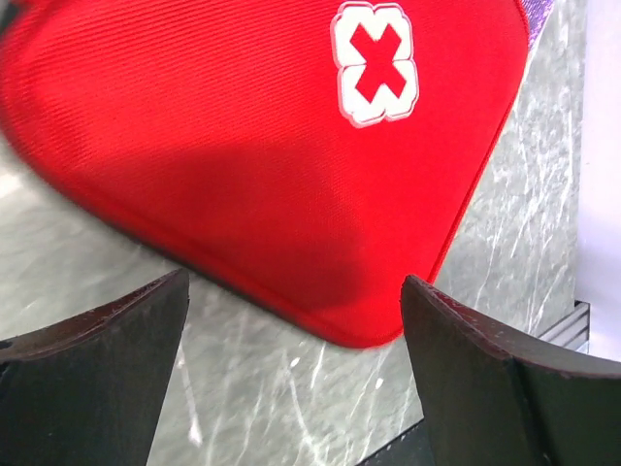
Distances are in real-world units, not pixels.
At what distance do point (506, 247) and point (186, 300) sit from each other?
42.9 cm

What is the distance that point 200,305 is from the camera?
25.7cm

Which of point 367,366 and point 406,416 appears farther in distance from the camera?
point 406,416

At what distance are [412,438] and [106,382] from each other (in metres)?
0.40

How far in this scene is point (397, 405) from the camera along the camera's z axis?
0.39 metres

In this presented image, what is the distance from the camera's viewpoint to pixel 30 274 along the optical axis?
0.661ft

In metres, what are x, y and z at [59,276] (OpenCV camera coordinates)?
(-0.139, 0.023, 0.209)

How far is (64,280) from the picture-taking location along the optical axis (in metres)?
0.21

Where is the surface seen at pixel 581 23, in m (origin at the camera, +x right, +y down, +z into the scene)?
(0.364, -0.283, 0.503)

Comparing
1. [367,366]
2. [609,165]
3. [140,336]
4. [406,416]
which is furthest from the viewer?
[609,165]

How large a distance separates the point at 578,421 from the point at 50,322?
24.1 cm

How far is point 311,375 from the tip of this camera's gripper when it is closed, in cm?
19.6

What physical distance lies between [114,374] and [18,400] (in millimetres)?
31

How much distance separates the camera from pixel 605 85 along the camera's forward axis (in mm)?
535

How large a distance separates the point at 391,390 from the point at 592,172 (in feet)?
1.54

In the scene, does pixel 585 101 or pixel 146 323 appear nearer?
pixel 146 323

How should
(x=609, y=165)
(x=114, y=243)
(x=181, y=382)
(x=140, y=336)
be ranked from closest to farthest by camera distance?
(x=140, y=336)
(x=114, y=243)
(x=181, y=382)
(x=609, y=165)

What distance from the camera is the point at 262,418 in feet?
0.97

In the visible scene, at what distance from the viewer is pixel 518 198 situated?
46.7 cm

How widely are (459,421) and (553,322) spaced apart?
589mm

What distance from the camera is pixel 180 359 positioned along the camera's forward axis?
0.832ft

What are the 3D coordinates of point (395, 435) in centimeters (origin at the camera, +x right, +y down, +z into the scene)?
(8.9, 20.7, 39.0)

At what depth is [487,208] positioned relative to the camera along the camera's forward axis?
0.43 meters

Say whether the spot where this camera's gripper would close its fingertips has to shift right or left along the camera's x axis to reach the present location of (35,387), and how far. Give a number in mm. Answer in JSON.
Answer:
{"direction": "left", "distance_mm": 42}

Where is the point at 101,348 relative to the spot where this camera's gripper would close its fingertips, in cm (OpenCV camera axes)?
(-4.2, 0.8, -6.3)

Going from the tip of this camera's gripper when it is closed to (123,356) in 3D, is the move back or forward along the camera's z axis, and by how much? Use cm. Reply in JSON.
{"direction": "back", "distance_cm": 5.3}

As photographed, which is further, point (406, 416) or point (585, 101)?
point (585, 101)
